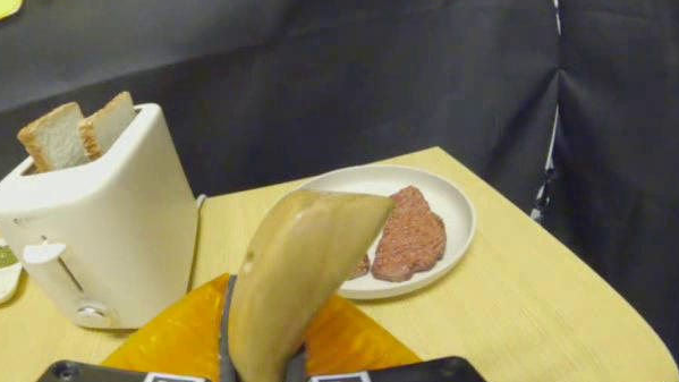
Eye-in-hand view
Where along the depth axis is the glossy orange sheet at (179, 337), counting from the camera, in cm? 9.1 cm.
which of the surface at (77, 249) and the surface at (426, 54) does the camera see from farther away The surface at (426, 54).
Is it more than 9 cm from the camera to the surface at (37, 208)? Reply YES or NO. YES.
Estimate depth: the surface at (423, 113). Answer in cm. 61.2 cm.
